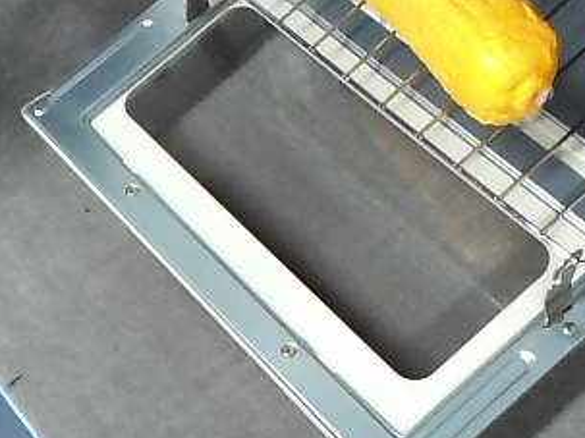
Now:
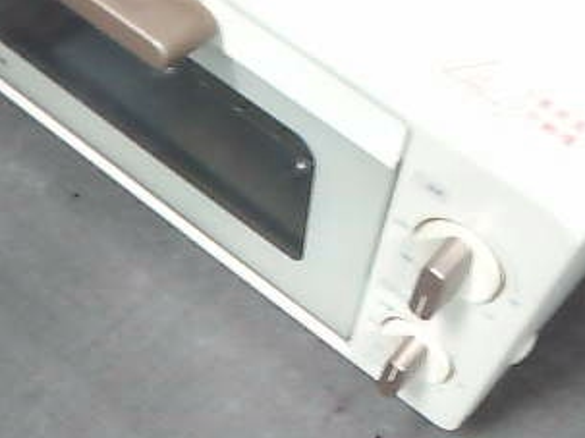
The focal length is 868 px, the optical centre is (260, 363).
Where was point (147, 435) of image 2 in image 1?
[432, 341]
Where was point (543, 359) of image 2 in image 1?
out of view
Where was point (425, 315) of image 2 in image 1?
out of view
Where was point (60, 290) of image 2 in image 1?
[352, 188]
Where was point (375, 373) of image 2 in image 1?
out of view
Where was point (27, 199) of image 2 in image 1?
[324, 94]
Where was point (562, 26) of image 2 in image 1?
out of view
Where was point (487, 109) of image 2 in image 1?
out of view
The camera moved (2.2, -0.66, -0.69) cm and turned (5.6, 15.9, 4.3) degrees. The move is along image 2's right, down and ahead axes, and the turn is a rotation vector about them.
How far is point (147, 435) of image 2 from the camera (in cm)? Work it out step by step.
In image 1: (432, 341)
Lens distortion: small
Corrected for the turn = (432, 341) rotated by (-5.6, -15.9, -4.3) degrees = (190, 422)
Disparity in x = 190 - 147 = 43 px
Pixels from centre = 190 - 260 = -70 px
Depth = (focal length · move right - pixels from centre · move ahead) / disparity = (868 · 2.2 - (-70) · (-0.69)) / 43 = (1909.6 - 48.3) / 43 = 1861.3 / 43 = 43.3 cm
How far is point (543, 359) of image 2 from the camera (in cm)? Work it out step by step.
In image 1: out of view, so can't triangulate
Estimated depth ≈ 45.9 cm
